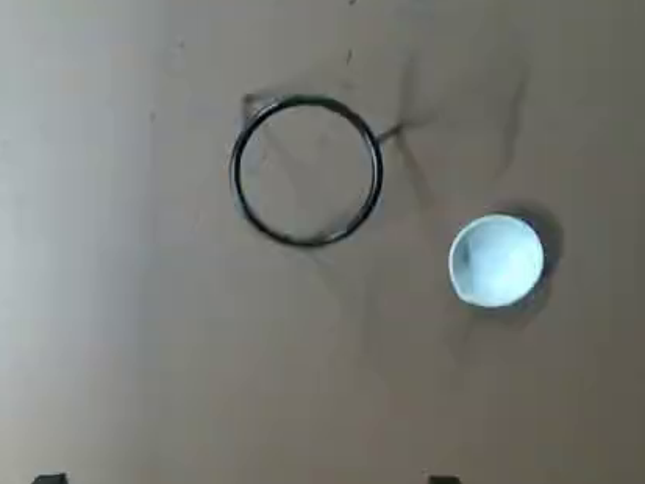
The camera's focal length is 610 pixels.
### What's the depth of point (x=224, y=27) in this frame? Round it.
The distance between the lens and point (x=224, y=27) is 43 cm.

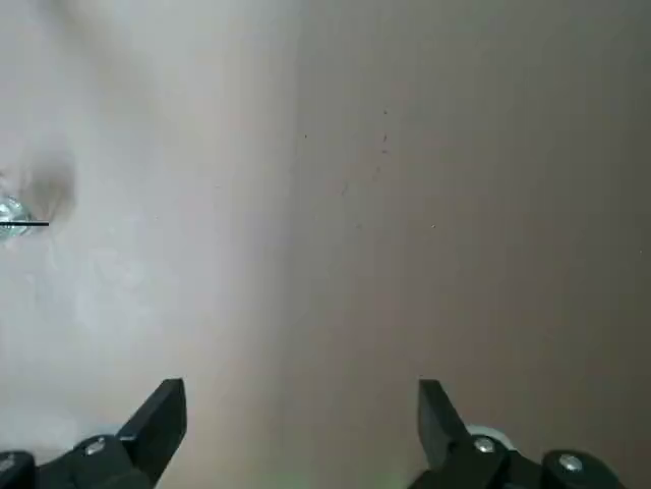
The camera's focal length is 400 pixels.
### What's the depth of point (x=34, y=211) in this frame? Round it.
The distance between the lens and point (x=34, y=211) is 63 cm.

